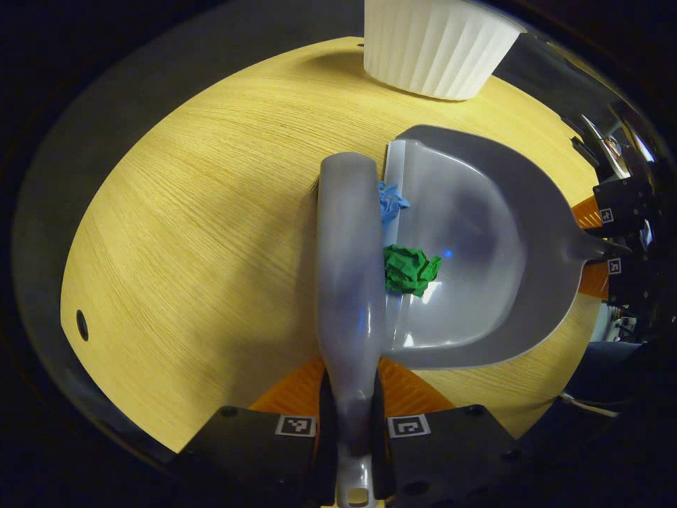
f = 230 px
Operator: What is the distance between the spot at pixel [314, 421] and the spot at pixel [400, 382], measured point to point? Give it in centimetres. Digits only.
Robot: 5.0
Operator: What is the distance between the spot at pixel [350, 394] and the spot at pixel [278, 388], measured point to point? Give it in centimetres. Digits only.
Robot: 3.7
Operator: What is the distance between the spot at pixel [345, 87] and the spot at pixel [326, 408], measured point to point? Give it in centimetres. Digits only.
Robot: 30.2
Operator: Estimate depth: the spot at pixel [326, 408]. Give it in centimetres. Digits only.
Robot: 7.9
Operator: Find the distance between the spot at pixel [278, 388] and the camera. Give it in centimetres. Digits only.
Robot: 9.3
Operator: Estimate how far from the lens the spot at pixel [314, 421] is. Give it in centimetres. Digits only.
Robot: 6.6
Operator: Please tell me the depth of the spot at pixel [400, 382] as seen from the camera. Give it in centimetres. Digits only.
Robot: 9.3
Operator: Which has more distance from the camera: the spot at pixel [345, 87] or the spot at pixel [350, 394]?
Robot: spot at pixel [345, 87]
